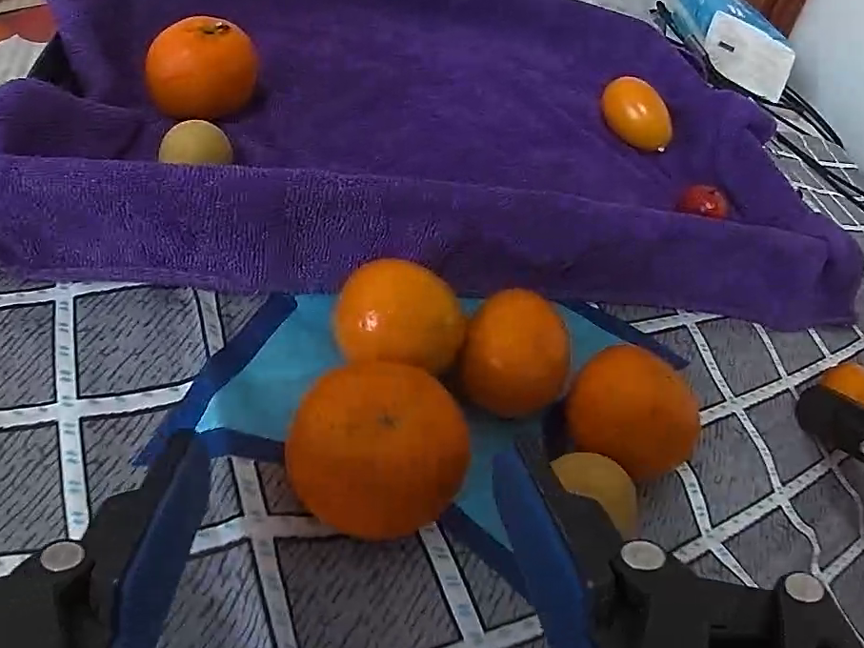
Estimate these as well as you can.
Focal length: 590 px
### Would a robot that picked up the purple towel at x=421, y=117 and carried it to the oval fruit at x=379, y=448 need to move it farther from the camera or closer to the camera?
closer

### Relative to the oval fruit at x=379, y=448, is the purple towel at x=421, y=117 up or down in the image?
up

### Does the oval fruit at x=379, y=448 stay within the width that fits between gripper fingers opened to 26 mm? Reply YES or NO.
NO

